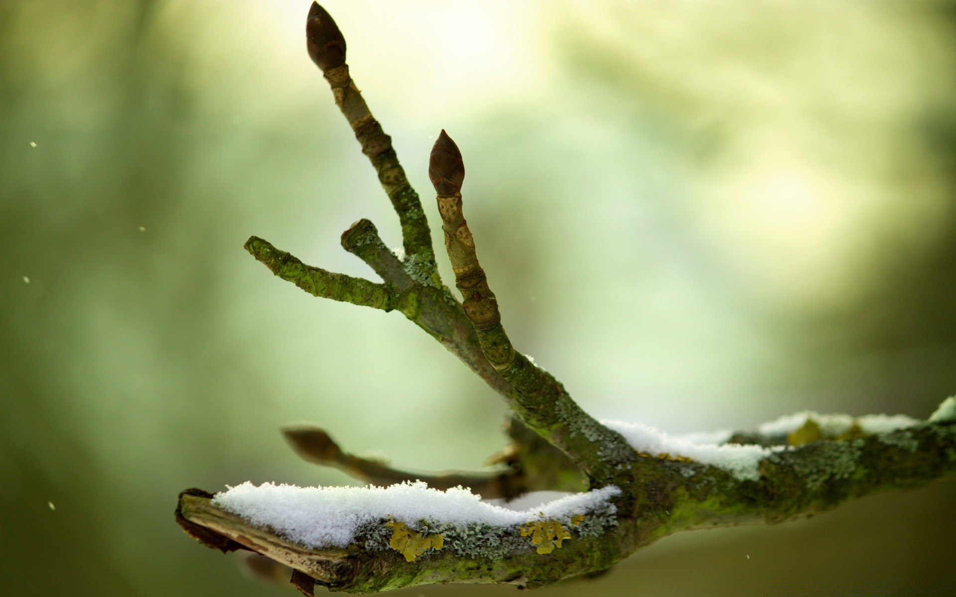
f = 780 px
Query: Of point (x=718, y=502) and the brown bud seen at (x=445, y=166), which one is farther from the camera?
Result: point (x=718, y=502)
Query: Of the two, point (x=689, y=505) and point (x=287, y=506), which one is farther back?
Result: point (x=689, y=505)
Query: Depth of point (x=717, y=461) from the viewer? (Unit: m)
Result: 0.320 meters
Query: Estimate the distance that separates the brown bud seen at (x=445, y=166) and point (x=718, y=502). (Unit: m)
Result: 0.181 meters
